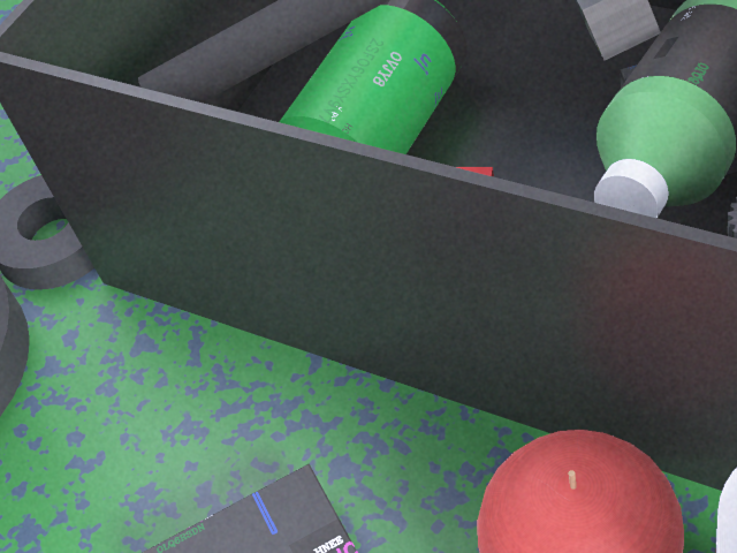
Q: I need the actual distance from the bottle at (689, 105) to the spot at pixel (71, 168), not the on-screen one. Answer in a sentence.
A: They're about 29.3 centimeters apart.
Q: Out of the spot at pixel (589, 528) and the spot at pixel (681, 487), which is closer in? Tell me briefly.
A: Closer: the spot at pixel (589, 528)
Q: Please determine whether the bottle at (689, 105) is closer to the camera than the spot at pixel (410, 50). True or false?
A: True.
Q: The spot at pixel (691, 77) — depth? Tell me briefly.
A: Somewhere near 58.0 centimeters.
